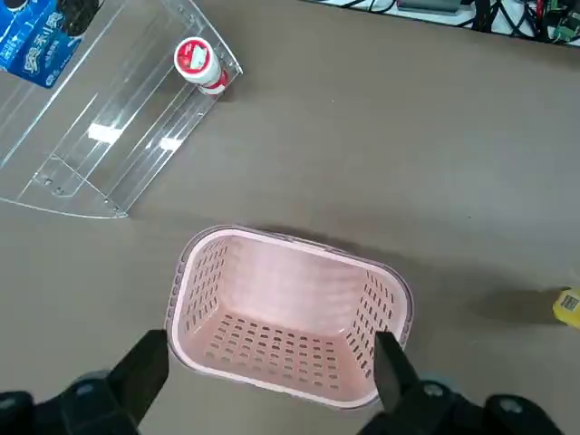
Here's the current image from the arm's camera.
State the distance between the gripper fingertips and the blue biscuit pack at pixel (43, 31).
377 mm in a straight line.
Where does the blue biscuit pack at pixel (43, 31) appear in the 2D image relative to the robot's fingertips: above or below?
The blue biscuit pack at pixel (43, 31) appears above the robot's fingertips in the 2D image.
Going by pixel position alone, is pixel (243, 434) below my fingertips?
Yes.
